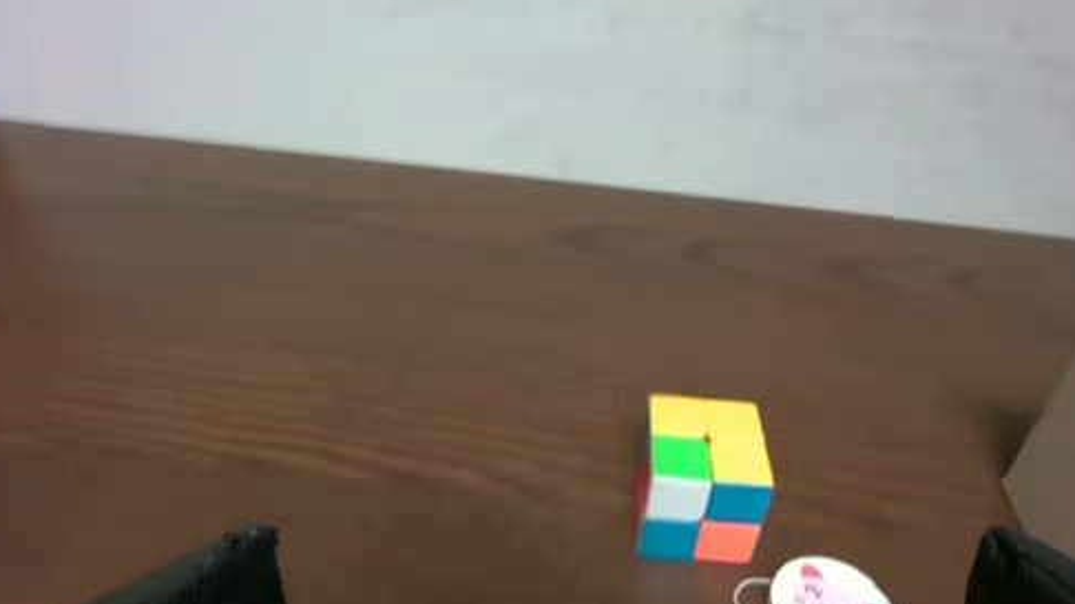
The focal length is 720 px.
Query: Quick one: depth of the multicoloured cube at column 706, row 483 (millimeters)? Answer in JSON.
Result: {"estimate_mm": 287}
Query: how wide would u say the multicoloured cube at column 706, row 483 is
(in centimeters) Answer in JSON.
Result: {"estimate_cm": 5.1}
